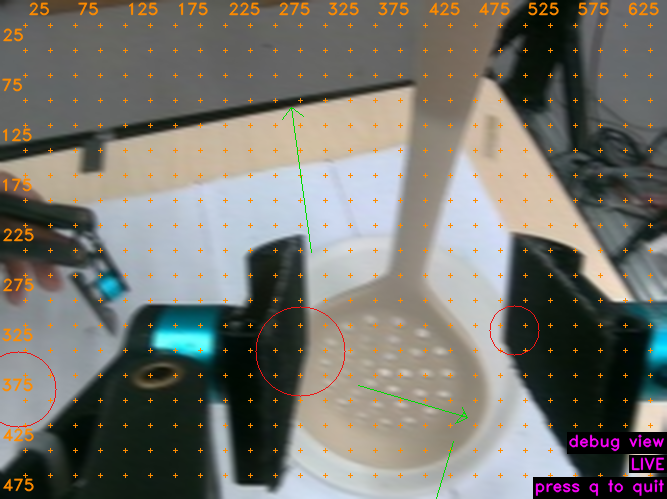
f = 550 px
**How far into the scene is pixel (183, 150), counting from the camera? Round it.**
It's roughly 0.6 m from the lens.

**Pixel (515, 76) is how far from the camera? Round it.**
Roughly 1.4 m from the viewpoint.

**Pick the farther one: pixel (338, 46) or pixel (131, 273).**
Pixel (338, 46) is further.

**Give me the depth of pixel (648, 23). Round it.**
Depth: 1.7 m.

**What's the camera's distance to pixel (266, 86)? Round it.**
1.5 m.

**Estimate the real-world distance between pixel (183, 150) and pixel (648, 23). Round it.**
Roughly 1.8 m in a straight line.

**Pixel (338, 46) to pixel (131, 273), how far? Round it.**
Close to 1.3 m.

